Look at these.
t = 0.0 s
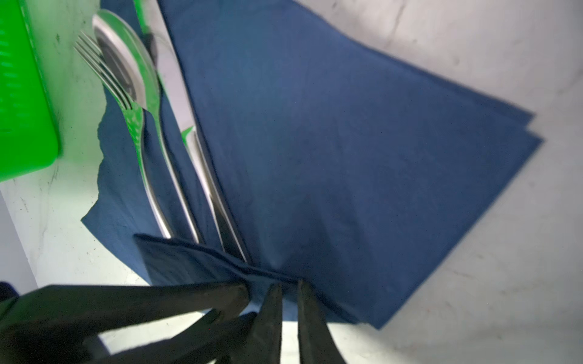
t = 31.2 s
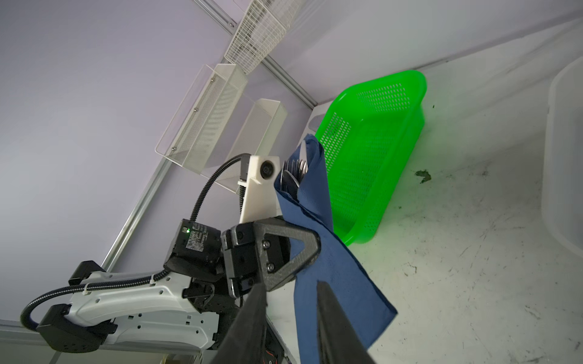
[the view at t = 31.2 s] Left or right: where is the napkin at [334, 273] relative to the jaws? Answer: Right.
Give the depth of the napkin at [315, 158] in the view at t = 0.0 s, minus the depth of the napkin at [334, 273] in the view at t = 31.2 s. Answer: -7 cm.
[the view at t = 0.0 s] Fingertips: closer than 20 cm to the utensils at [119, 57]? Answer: Yes.
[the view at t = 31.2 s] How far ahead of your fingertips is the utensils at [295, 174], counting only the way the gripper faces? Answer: 12 cm.
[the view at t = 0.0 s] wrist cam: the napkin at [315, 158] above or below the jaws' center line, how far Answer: Up: 6 cm.
